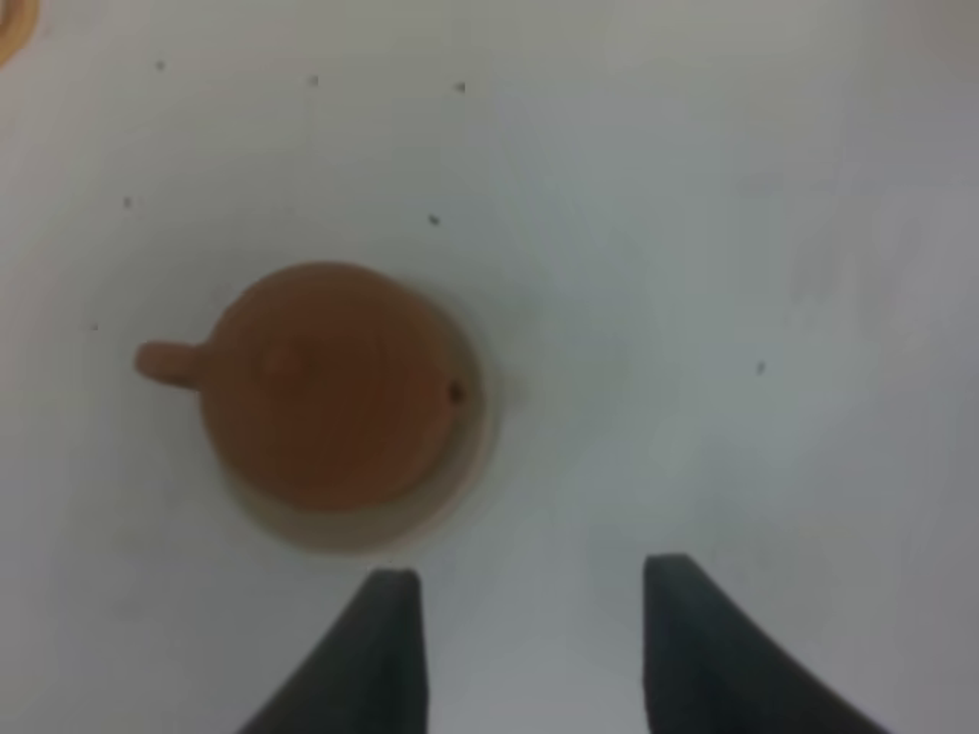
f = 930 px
The teapot at (329, 381) right of the gripper? Write 1 for yes and 0 for no. 0
How far forward, along the gripper's axis, is the teapot at (329, 381) from the tips of the jaws? Use cm. 18.0
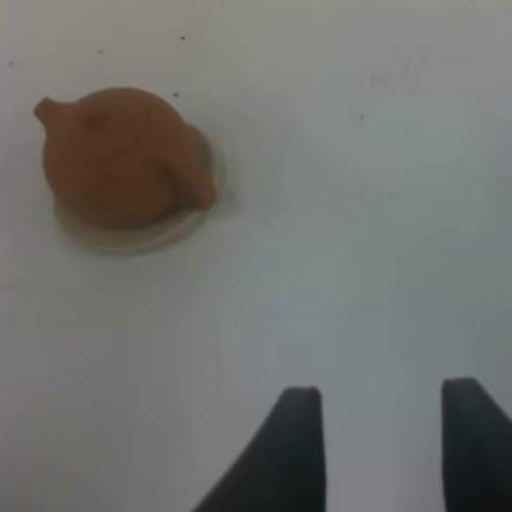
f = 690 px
The tan coaster at (134, 240) right of the gripper? Write 1 for yes and 0 for no. 0
How far forward, along the gripper's axis, is the tan coaster at (134, 240) from the tips of the jaws? Use cm. 29.8
